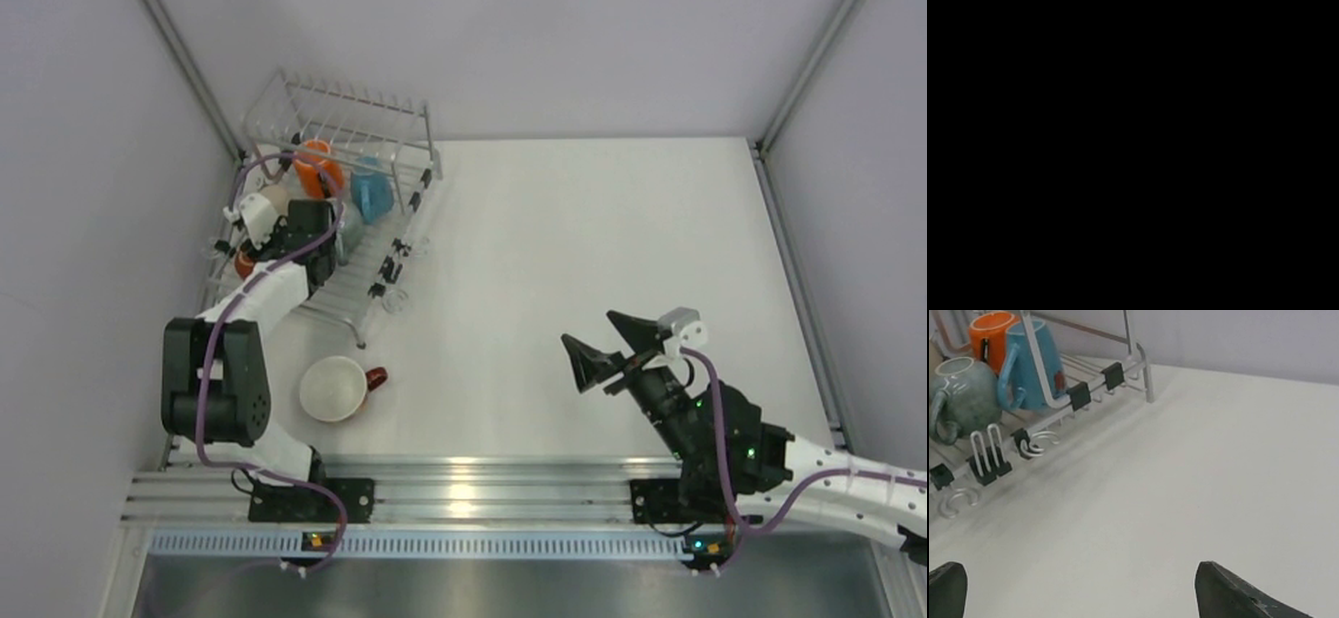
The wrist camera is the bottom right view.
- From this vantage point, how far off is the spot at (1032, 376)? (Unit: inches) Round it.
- 24in.
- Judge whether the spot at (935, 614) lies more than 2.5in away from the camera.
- Yes.
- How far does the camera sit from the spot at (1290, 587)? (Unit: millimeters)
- 426mm.
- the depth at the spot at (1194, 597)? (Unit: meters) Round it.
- 0.43m.
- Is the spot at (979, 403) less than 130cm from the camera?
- Yes.
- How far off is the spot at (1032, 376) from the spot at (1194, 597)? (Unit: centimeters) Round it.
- 36cm.
